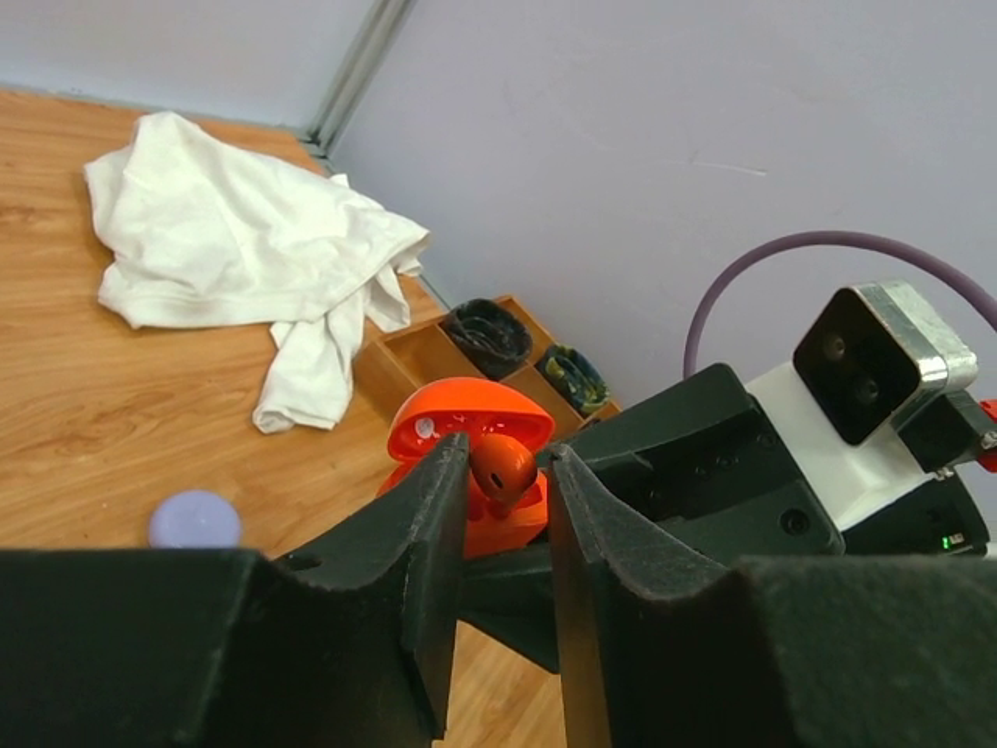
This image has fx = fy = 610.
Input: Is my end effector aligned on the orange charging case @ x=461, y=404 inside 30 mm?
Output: Yes
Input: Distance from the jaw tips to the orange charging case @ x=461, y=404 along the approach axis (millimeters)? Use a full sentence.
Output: The along-axis distance from the fingertips to the orange charging case @ x=461, y=404 works out to 10 mm.
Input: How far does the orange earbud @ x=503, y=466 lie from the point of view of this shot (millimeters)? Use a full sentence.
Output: The orange earbud @ x=503, y=466 is at a depth of 143 mm.
